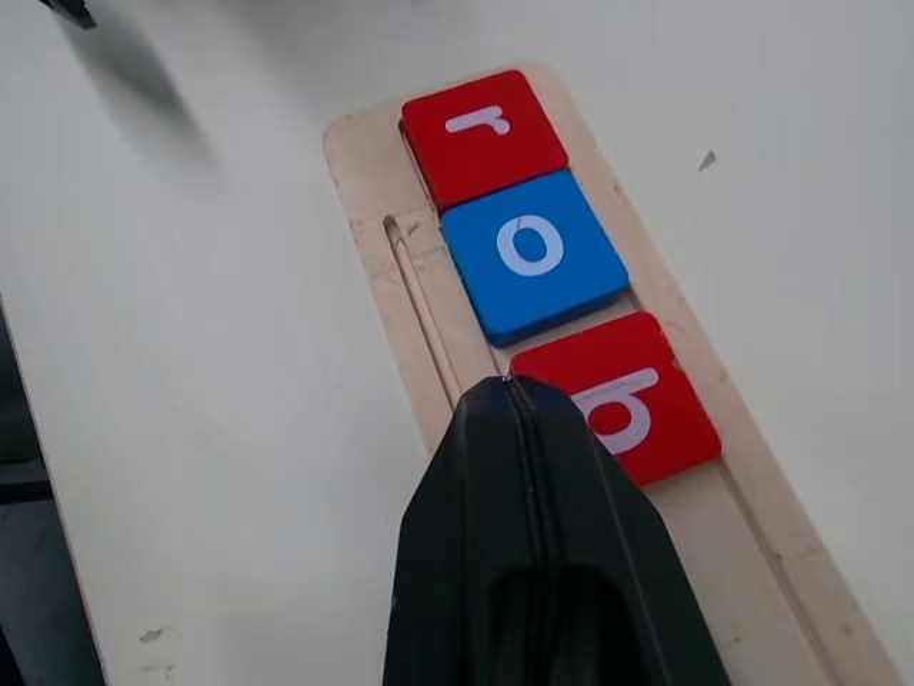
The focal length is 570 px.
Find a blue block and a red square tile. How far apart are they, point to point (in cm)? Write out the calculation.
Blue block: pixel (537, 263), depth ~ 12.3 cm
Red square tile: pixel (480, 136), depth ~ 13.5 cm
Difference in the image plane ~ 3.5 cm
Depth difference = 13.5 - 12.3 = 1.2 cm
Distance = sqrt(difference in the image plane**2 + depth difference**2) = sqrt(3.5**2 + 1.2**2) = 3.7 cm
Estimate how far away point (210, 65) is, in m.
0.164
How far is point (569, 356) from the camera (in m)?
0.116
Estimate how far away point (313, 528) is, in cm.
11.8
